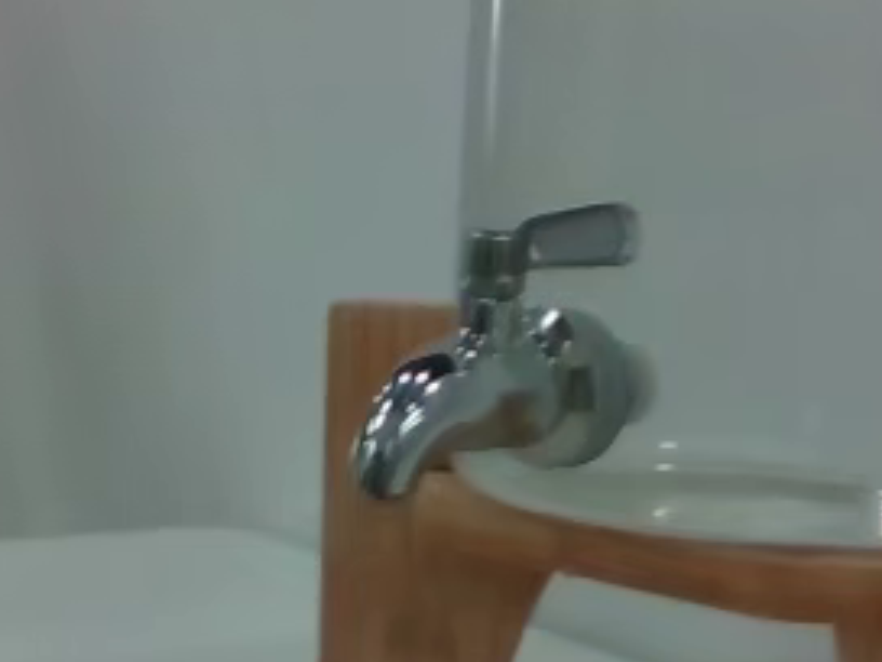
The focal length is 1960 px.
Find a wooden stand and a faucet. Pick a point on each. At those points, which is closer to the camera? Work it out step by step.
Wooden stand: at (432, 582), depth ≈ 49.7 cm
Faucet: at (533, 381), depth ≈ 41.0 cm
Comparison: 41.0 < 49.7
Closer: faucet
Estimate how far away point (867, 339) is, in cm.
40.2
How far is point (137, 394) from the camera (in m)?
1.05
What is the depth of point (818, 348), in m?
0.41
